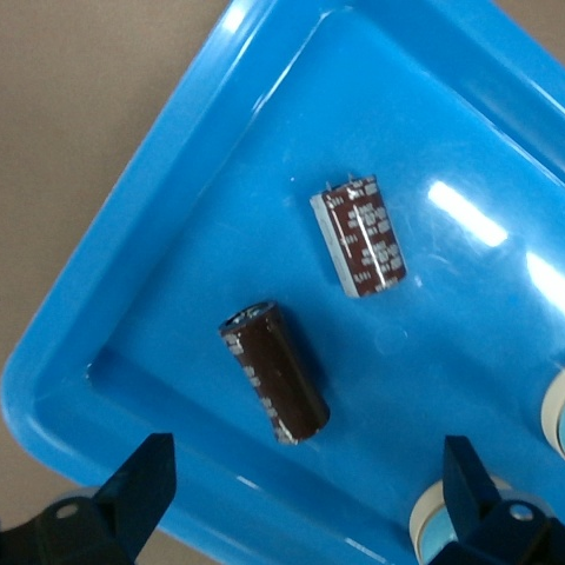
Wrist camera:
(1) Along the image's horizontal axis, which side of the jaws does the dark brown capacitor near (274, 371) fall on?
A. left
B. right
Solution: A
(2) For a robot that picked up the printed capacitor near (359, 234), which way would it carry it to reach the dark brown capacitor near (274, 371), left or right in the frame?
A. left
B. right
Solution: A
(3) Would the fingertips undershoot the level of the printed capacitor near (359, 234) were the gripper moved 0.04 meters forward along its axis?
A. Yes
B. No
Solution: B
